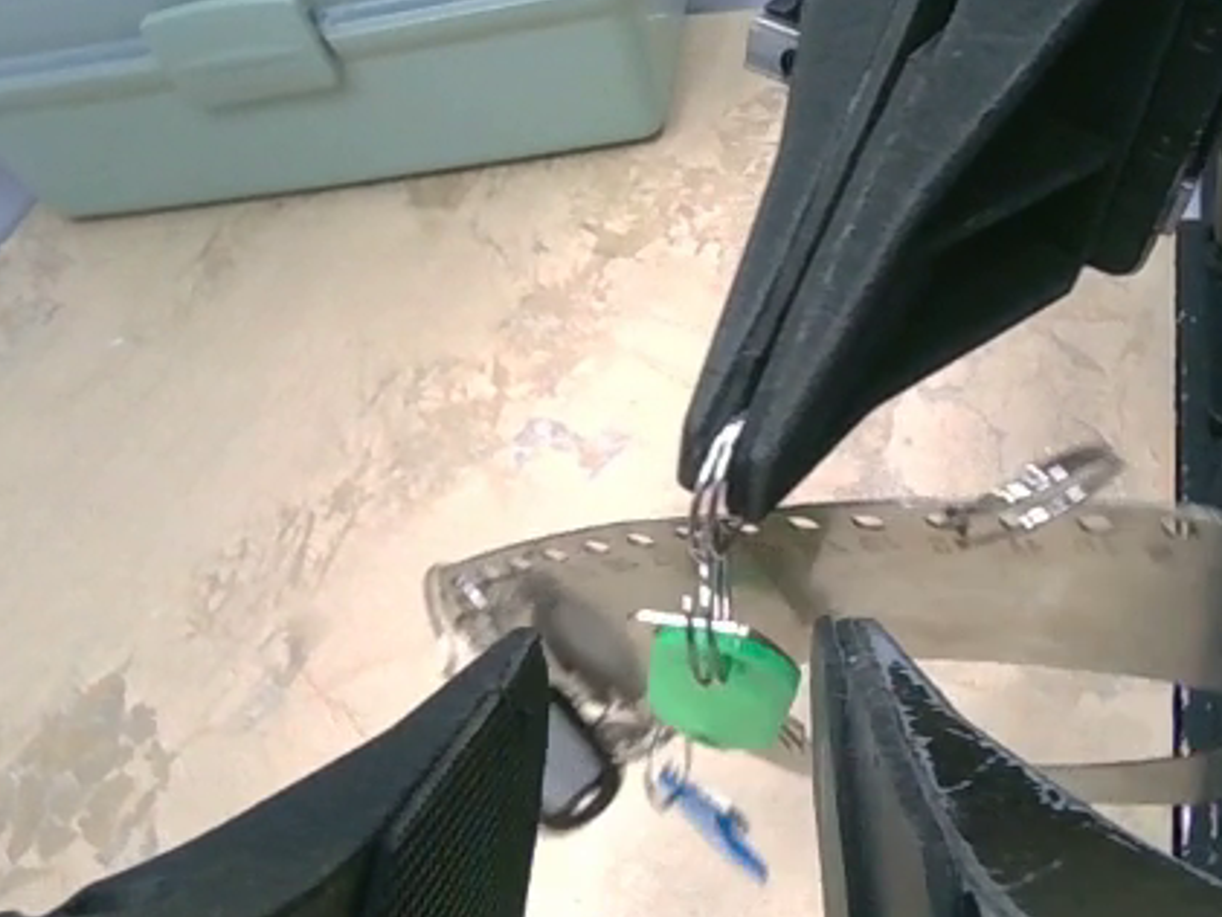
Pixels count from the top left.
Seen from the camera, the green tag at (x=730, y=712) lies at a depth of 0.159 metres.
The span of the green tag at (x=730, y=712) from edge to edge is 0.019 metres.
